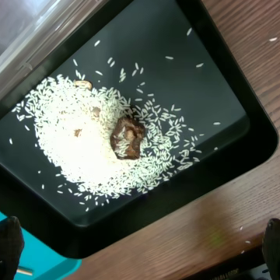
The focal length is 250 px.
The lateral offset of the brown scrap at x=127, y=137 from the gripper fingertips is 15 mm left.
